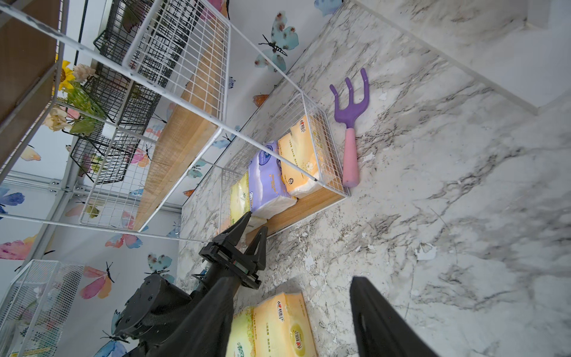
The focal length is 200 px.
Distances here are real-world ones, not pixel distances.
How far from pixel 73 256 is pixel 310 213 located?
0.822 m

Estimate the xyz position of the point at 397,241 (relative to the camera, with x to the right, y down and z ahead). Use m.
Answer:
(0.153, 0.083, 0.277)

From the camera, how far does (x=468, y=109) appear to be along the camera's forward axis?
0.261 m

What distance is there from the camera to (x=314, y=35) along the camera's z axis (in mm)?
572

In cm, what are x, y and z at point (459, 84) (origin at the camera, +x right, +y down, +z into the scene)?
(23.9, -12.1, 27.7)

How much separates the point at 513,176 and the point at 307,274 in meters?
0.304

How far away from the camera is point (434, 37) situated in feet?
1.000

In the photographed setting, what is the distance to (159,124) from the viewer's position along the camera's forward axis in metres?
0.660

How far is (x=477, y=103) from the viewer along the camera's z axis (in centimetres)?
25.7

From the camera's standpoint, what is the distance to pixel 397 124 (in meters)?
0.323

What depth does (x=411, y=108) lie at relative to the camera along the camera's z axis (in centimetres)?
31.4

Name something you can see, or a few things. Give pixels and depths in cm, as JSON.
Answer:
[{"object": "purple hand rake", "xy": [350, 102], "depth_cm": 39.6}]

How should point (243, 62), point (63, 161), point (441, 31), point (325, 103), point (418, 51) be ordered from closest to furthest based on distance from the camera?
1. point (441, 31)
2. point (418, 51)
3. point (325, 103)
4. point (243, 62)
5. point (63, 161)

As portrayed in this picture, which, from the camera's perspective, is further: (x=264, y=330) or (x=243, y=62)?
(x=243, y=62)

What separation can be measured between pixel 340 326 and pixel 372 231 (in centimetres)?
14.0

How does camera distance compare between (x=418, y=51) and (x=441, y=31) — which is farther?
(x=418, y=51)

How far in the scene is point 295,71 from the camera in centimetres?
57.6

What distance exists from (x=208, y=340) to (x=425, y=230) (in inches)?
11.04
